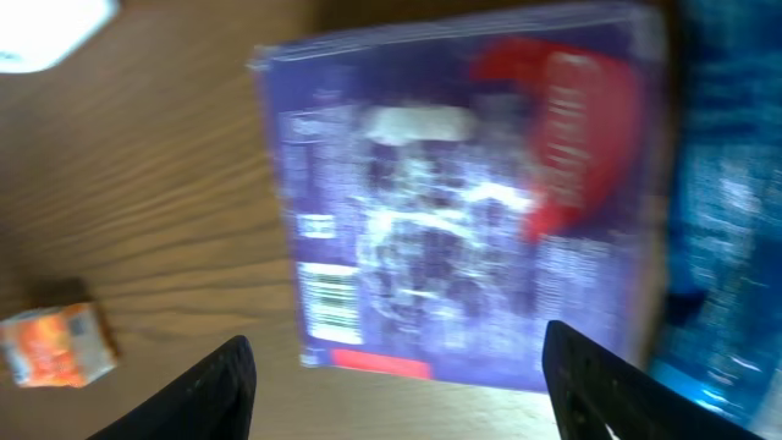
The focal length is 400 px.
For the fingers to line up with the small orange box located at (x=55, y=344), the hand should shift 22.3 cm to the left.
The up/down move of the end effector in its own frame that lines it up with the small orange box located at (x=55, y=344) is 11.4 cm down.
